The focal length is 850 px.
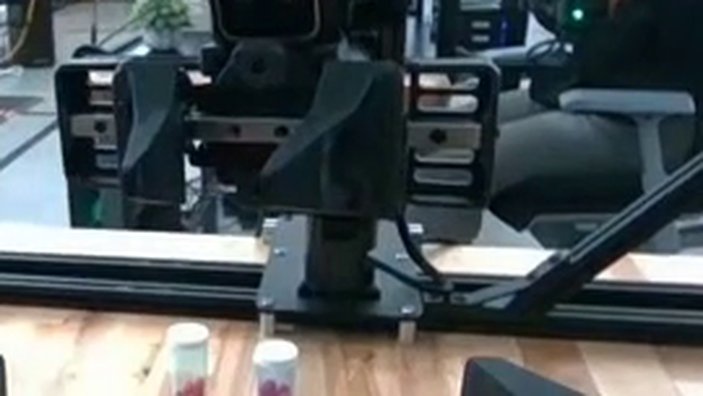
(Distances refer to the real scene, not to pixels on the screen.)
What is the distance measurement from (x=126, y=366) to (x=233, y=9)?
36.1 centimetres

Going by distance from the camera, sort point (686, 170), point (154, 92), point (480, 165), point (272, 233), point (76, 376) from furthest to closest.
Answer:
point (272, 233), point (686, 170), point (76, 376), point (480, 165), point (154, 92)

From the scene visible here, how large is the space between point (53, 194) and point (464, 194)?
132.80 inches

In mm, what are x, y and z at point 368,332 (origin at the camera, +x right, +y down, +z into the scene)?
(11, 108, 688)

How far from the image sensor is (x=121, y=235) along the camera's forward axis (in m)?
0.838

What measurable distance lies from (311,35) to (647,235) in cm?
40.5

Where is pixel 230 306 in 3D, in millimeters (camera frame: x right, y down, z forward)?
(-101, 90, 698)

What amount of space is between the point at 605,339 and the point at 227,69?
0.454 meters

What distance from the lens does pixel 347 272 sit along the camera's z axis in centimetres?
69.3

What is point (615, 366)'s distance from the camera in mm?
660

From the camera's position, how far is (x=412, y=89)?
0.372 meters

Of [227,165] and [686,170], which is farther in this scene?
[686,170]

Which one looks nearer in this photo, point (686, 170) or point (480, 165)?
point (480, 165)

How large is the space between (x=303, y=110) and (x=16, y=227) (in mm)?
585

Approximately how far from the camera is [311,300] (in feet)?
2.254

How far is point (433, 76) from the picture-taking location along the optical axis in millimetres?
373

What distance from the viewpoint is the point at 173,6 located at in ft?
7.016

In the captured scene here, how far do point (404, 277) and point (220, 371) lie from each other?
17.6 cm

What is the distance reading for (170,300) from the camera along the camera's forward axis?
699mm

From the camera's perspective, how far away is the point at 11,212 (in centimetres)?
323.5

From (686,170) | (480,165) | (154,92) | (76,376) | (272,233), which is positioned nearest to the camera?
(154,92)

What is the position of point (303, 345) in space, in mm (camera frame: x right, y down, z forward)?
(-39, 116, 665)

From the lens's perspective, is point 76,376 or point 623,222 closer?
point 76,376
